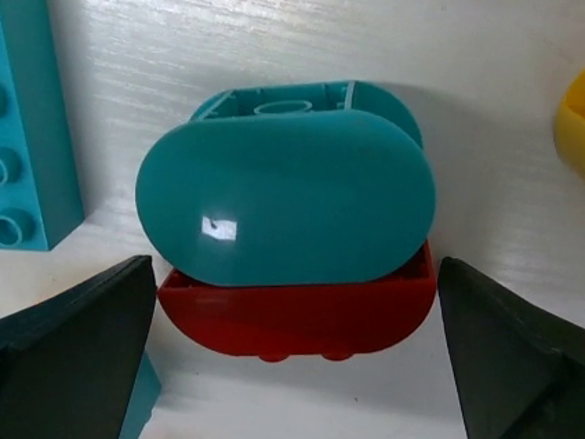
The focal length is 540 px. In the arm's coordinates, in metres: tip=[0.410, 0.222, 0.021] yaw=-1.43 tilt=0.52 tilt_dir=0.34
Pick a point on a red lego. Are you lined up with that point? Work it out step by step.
Red lego: at (335, 322)
Spot straight below the gripper: (294, 270)
Gap right in the image ≈ 0.013 m
Gap up in the image ≈ -0.001 m
Image right, in the arm's axes = (cos(yaw), sin(yaw)) = (cos(-1.43), sin(-1.43)) = (0.140, -0.990)
Image up, in the arm's axes = (-sin(yaw), cos(yaw)) = (0.990, 0.140)
Move = gap right × image right + gap up × image up = 0.013 × (0.140, -0.990) + (-0.001) × (0.990, 0.140) = (0.001, -0.013) m
New position = tip + move = (0.410, 0.222) + (0.001, -0.013) = (0.411, 0.209) m
Length of the move = √(0.001² + (-0.013)²) = 0.013 m
Lined up (within 0.02 m)? 0.013 < 0.02, so yes
